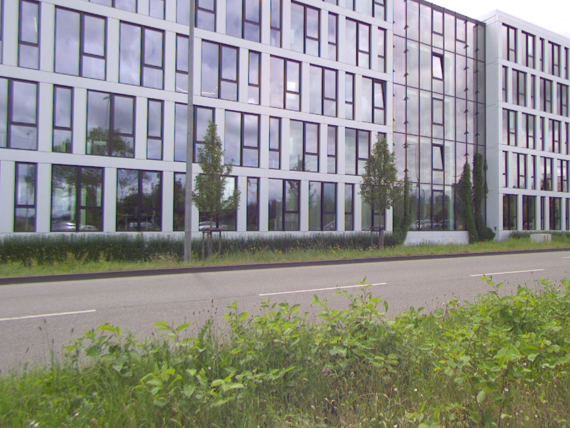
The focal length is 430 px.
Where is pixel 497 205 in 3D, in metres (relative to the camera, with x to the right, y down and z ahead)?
(17.80, -0.67, 34.85)

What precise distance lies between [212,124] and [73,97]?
6632 mm

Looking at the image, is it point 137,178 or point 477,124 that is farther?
point 477,124

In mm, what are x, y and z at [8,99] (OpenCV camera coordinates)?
(-12056, -4832, 19810)

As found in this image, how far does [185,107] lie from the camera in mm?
12221

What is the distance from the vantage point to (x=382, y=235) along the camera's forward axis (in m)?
27.7

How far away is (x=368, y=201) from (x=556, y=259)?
1106 cm

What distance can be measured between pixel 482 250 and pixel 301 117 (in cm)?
1423

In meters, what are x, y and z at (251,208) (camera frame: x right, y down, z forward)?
(-1.91, -0.31, 24.94)

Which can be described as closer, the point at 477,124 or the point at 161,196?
the point at 161,196

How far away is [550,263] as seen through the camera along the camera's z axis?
40.6 ft

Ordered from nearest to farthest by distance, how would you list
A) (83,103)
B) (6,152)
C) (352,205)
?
(6,152)
(83,103)
(352,205)

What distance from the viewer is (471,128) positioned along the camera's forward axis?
37.1 metres

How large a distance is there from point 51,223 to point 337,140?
16.5 metres

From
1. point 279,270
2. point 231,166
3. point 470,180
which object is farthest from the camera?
point 470,180

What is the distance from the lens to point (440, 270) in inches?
423

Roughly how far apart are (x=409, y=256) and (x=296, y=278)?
227 inches

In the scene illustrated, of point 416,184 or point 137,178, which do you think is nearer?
point 137,178

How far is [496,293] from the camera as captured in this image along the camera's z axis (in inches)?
308

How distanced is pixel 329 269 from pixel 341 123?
18.3 metres

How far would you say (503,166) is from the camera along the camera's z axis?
35.5 meters

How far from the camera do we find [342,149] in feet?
91.4

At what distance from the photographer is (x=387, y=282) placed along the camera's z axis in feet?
29.5
